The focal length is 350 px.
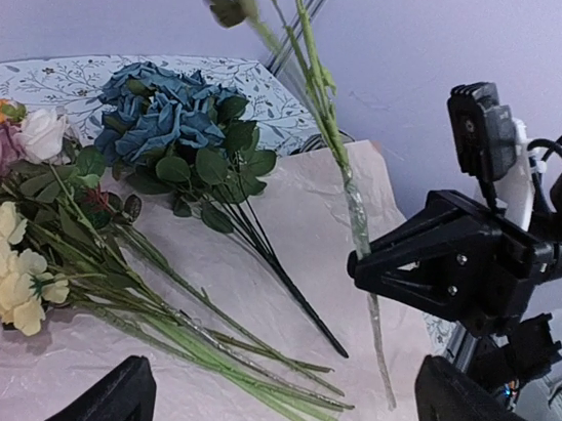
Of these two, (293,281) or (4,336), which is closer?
(4,336)

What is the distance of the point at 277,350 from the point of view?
1.110 ft

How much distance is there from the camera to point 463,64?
56.1cm

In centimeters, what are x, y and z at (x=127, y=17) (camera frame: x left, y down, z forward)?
(25.0, -31.1, 47.0)

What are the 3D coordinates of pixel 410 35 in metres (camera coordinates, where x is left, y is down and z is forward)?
(-0.260, -0.351, 0.608)

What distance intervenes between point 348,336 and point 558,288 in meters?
0.516

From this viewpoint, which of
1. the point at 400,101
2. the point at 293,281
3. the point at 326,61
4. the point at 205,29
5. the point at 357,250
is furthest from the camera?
the point at 326,61

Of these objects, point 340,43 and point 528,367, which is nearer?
point 528,367

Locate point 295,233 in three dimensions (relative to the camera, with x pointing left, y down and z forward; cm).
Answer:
(-2.0, 3.0, 46.3)

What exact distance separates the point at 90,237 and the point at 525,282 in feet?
1.009

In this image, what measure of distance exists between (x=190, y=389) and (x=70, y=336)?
4.34 inches

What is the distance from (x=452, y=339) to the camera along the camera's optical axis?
19.67 inches

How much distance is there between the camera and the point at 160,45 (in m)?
0.566

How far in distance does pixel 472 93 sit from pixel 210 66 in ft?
1.943

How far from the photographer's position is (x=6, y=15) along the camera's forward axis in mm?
321

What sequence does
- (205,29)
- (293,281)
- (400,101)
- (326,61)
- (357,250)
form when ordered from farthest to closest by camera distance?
(326,61) → (400,101) → (205,29) → (293,281) → (357,250)

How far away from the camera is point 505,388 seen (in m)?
0.466

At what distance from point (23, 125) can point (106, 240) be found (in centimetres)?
11.7

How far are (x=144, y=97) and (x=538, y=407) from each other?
34.15 inches

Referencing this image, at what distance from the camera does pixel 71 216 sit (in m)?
0.244

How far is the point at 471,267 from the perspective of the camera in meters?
0.181

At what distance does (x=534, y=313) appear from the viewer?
1.947 feet
